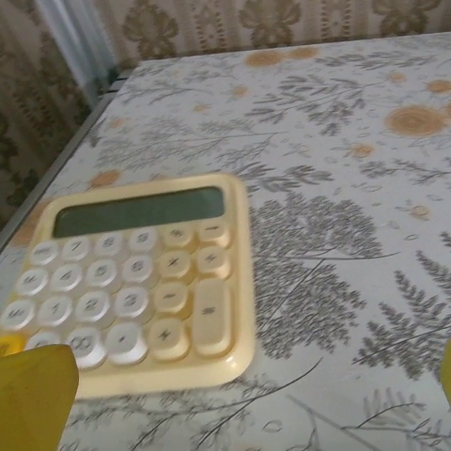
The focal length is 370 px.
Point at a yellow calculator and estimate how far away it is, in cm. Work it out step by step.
Pixel: (136, 274)
Endpoints: (9, 299), (252, 276)
Span in pixels = √((252 − 9)² + (299 − 276)²) = 244 px
Real span ≈ 12.4 cm
Distance = focal length × real span / span in pixels = 370 × 12.4 / 244 = 18.8 cm
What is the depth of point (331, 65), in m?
0.348
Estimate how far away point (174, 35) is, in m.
0.427
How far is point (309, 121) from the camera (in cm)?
28.9
